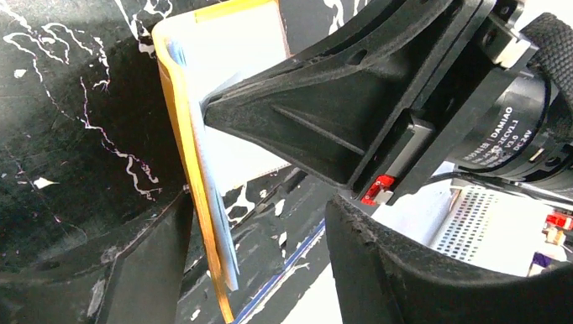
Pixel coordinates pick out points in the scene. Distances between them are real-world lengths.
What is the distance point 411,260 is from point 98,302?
6.2cm

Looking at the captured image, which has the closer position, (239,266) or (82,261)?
(82,261)

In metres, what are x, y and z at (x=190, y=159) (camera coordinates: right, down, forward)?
(-0.033, -0.001, 0.124)

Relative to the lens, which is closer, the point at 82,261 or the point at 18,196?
the point at 82,261

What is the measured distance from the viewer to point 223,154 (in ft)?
0.643

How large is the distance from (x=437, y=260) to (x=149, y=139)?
136mm

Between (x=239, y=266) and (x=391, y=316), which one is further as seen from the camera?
(x=239, y=266)

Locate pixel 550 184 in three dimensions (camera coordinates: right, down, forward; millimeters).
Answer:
(125, 10, 180)

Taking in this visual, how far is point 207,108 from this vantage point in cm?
16.7

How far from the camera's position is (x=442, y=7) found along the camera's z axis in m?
0.123

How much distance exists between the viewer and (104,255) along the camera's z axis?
78mm

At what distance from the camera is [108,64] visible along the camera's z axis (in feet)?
0.474

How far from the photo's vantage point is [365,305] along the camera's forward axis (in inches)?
3.61

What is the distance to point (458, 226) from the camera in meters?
0.724

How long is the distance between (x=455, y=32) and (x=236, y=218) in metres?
0.166

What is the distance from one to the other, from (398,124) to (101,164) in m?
0.128

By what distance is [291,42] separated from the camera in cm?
23.4

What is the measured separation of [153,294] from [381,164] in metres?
0.107

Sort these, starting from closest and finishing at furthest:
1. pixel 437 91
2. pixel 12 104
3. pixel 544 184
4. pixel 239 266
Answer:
1. pixel 12 104
2. pixel 437 91
3. pixel 544 184
4. pixel 239 266

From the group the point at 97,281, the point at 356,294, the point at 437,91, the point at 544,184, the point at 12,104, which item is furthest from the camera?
the point at 544,184

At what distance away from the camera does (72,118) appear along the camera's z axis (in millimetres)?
139

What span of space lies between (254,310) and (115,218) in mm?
159

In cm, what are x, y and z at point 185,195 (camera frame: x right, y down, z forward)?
(-3.9, 1.3, 13.6)
